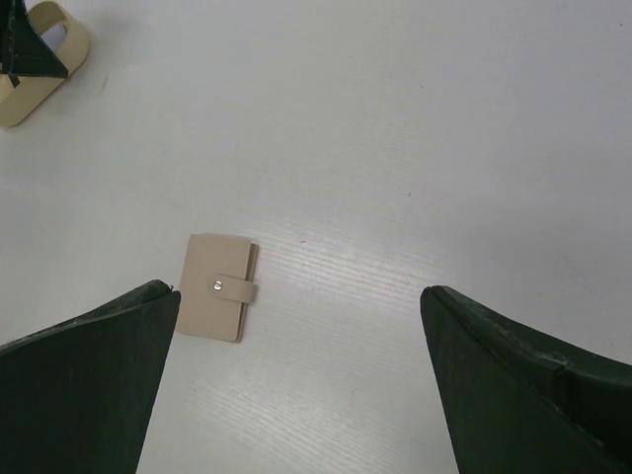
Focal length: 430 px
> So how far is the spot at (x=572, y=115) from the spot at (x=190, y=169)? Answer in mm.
400 millimetres.
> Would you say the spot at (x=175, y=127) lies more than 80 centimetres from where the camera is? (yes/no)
No.
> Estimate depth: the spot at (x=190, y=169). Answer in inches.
19.6 inches.
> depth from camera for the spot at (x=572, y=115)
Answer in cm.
39.8 centimetres.
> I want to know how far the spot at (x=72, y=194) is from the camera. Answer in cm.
53.7 centimetres.
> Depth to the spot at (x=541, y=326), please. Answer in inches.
14.5 inches.
